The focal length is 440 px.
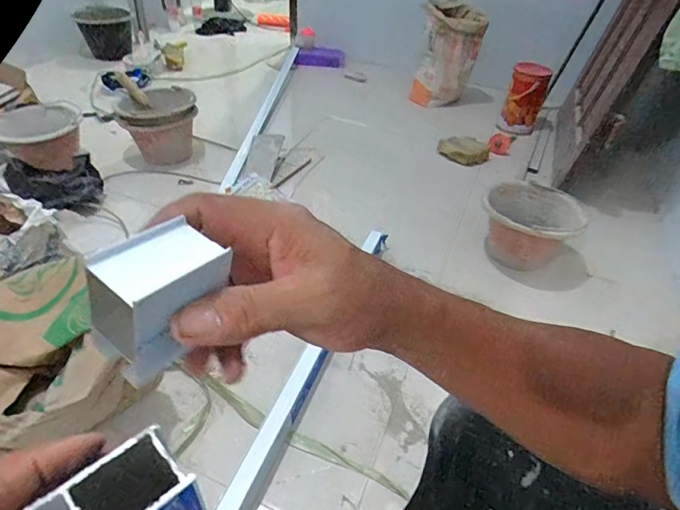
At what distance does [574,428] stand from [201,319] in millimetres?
255

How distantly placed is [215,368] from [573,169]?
1635 millimetres

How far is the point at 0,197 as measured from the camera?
36.03 inches

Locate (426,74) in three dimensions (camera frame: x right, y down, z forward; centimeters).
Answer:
(36.5, -76.1, 187.5)

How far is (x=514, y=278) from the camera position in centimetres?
118.1

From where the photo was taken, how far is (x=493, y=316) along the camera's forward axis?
29.2 cm

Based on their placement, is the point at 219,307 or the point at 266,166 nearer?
the point at 219,307

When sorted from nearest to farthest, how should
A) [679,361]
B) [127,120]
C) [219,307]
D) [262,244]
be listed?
[219,307] → [262,244] → [679,361] → [127,120]

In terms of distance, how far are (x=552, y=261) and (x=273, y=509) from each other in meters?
0.938

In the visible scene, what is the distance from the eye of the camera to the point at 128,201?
4.414ft

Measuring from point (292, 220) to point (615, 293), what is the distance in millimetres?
1172

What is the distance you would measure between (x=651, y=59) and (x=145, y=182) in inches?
56.06

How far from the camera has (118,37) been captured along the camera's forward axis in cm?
213.4

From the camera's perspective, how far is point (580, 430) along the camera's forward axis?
298 millimetres

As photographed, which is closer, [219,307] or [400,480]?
[219,307]

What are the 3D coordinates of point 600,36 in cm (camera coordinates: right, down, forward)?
(98.8, -82.9, 168.8)

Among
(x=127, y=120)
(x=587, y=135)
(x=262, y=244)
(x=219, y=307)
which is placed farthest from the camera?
(x=587, y=135)

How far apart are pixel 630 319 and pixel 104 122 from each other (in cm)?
183.5

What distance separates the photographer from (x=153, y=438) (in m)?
0.209

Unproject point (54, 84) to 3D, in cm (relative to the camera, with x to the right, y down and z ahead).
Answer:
(-123.5, -73.8, 192.4)

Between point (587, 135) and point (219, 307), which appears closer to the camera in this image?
point (219, 307)

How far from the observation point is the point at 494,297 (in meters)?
1.218

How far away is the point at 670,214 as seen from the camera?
1.273 meters
